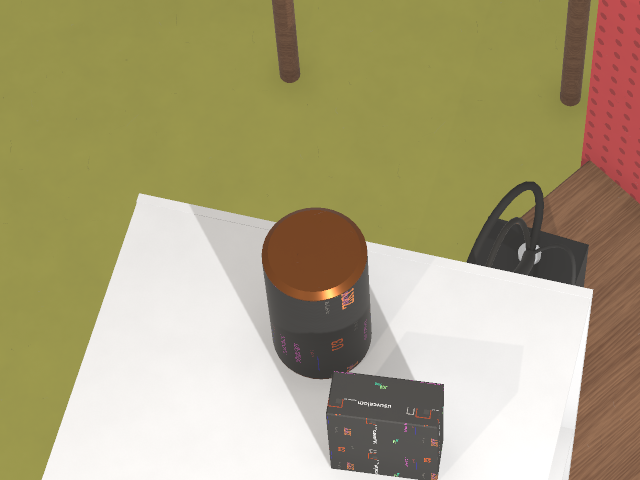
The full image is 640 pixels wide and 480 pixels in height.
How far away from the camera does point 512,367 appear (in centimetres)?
155.0

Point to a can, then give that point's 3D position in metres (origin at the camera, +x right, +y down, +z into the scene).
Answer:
[318,292], at (-0.001, 0.032, 1.446)

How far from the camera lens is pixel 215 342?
5.145 feet

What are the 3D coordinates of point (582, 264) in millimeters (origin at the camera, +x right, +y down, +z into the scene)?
(241, 23, 2156)

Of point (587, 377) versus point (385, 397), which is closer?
point (385, 397)

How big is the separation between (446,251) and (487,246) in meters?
0.886

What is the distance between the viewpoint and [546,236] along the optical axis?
2.166 metres

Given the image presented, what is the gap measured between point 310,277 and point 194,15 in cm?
183.0

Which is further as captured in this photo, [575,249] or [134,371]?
[575,249]

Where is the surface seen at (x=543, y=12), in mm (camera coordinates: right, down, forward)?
(306, -312, 3220)

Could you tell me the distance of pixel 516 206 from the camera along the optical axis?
3077mm

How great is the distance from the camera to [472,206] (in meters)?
3.080

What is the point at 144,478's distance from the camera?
1523 millimetres

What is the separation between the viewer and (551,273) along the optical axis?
2.147 metres

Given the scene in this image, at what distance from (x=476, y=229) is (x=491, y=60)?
0.263 metres

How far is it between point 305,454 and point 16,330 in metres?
1.542

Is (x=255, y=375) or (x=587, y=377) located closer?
(x=255, y=375)

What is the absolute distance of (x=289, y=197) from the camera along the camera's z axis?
121.96 inches
